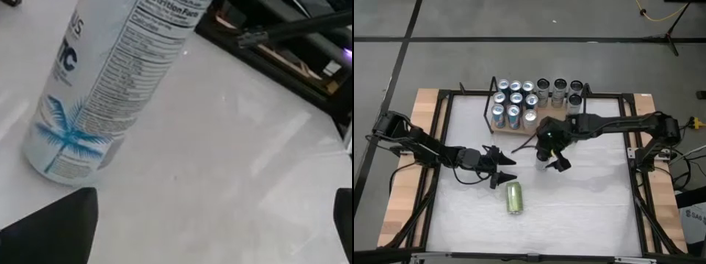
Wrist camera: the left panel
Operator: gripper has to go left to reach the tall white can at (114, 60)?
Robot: yes
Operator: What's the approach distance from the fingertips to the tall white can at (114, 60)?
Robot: 7.0 cm
